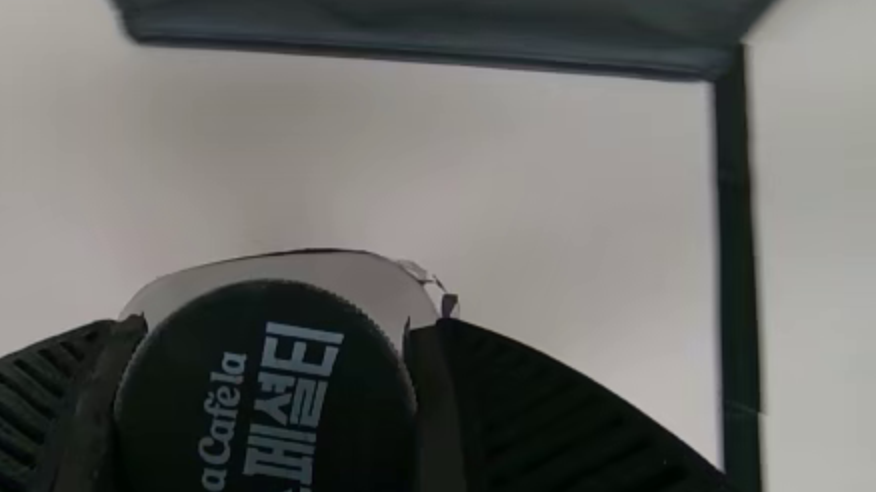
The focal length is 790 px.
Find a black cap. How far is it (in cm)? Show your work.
Pixel: (263, 407)
Opposite edges: (118, 447), (413, 420)
Apparent size = sqrt((413 - 118)^2 + (447 - 420)^2) = 296 px
Real size: about 3.5 cm
Depth = focal length * real size / apparent size = 790 * 3.5 / 296 = 9.3 cm
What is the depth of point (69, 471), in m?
0.08
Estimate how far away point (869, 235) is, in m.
0.35
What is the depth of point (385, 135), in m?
0.38
